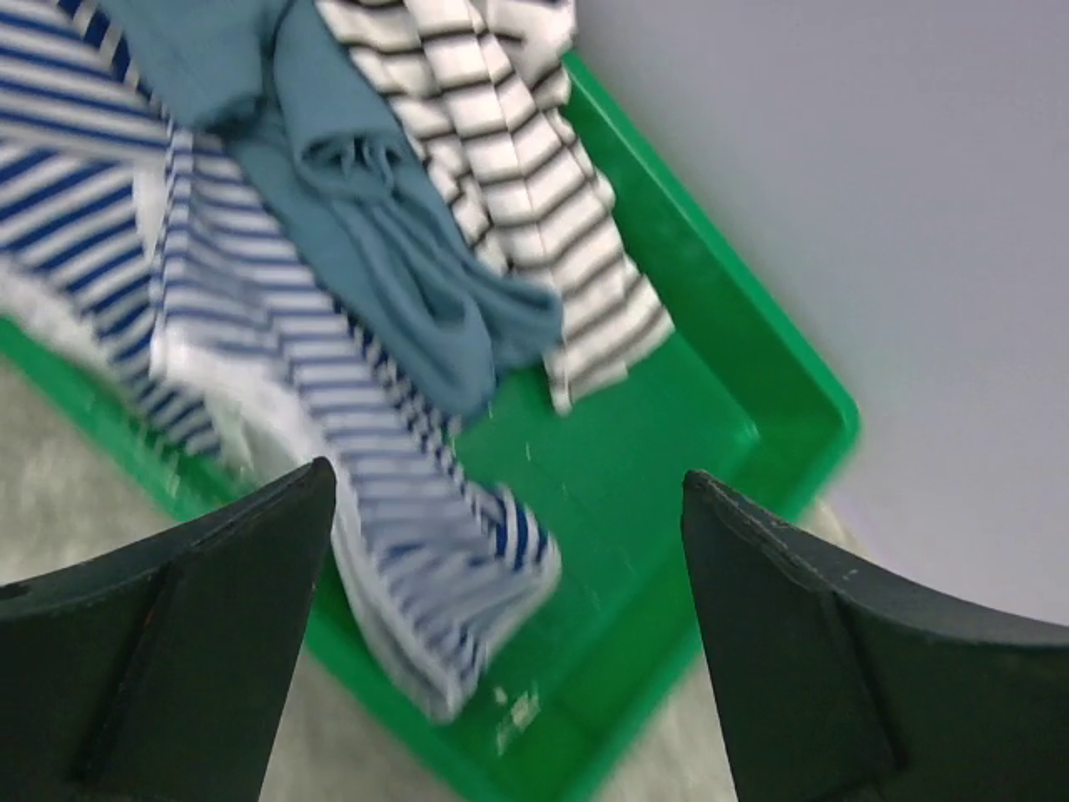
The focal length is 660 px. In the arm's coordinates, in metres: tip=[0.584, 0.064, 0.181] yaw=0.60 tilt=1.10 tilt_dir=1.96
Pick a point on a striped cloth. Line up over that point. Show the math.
Striped cloth: pixel (446, 560)
Spot straight below the gripper: (400, 500)
Error right in the picture ≈ 0.021 m
Error up in the picture ≈ -0.024 m
Picture right, in the arm's axes = (cos(yaw), sin(yaw)) = (cos(0.60), sin(0.60)) = (0.825, 0.565)
Picture up, in the arm's axes = (-sin(yaw), cos(yaw)) = (-0.565, 0.825)
Move = error right · picture right + error up · picture up = 0.021 · (0.825, 0.565) + (-0.024) · (-0.565, 0.825) = (0.031, -0.008) m
Goal = tip + move = (0.584, 0.064) + (0.031, -0.008) = (0.615, 0.056) m
Distance to move = √(0.031² + (-0.008)²) = 0.032 m
Already lined up (within 0.02 m)? 0.032 ≥ 0.02, so no
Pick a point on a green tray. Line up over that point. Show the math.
Green tray: pixel (737, 400)
Spot straight below the gripper: (400, 500)
Error right in the picture ≈ 0.185 m
Error up in the picture ≈ 0.059 m
Picture right, in the arm's axes = (cos(yaw), sin(yaw)) = (cos(0.60), sin(0.60)) = (0.825, 0.565)
Picture up, in the arm's axes = (-sin(yaw), cos(yaw)) = (-0.565, 0.825)
Move = error right · picture right + error up · picture up = 0.185 · (0.825, 0.565) + 0.059 · (-0.565, 0.825) = (0.119, 0.153) m
Goal = tip + move = (0.584, 0.064) + (0.119, 0.153) = (0.703, 0.217) m
Distance to move = √(0.119² + 0.153²) = 0.194 m
Already lined up (within 0.02 m)? 0.194 ≥ 0.02, so no
